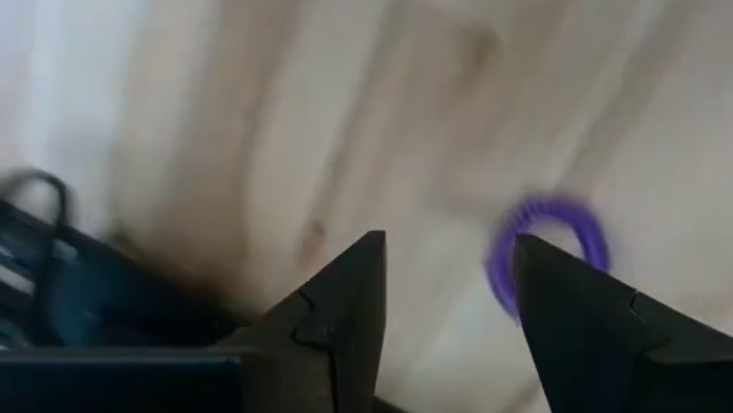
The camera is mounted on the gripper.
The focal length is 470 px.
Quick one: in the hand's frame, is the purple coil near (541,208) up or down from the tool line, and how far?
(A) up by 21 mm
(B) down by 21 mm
(B) down by 21 mm

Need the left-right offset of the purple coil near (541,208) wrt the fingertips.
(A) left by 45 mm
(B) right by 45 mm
(B) right by 45 mm

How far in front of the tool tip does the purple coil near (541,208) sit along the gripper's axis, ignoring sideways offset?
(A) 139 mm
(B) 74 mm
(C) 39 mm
(B) 74 mm

